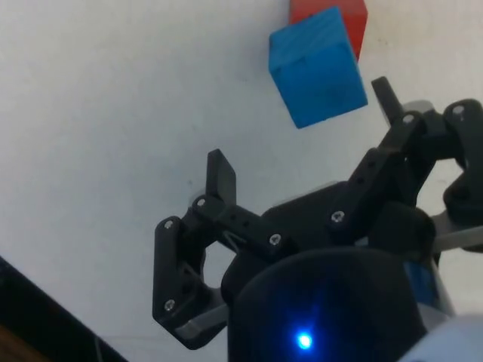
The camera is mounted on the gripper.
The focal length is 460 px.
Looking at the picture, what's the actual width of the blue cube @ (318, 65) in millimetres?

48

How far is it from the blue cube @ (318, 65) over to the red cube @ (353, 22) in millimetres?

59

